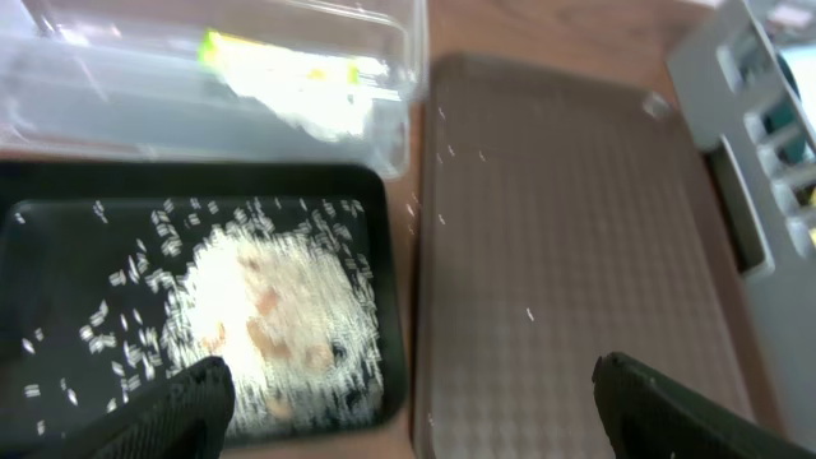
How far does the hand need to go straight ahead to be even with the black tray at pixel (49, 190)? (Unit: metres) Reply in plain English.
0.199m ahead.
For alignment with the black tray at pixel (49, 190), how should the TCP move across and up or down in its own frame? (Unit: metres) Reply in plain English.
You'd move 0.253m left and 0.029m down.
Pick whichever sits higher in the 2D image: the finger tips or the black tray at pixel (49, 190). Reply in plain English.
The black tray at pixel (49, 190) is higher in the 2D image.
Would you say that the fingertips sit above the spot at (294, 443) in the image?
Yes.
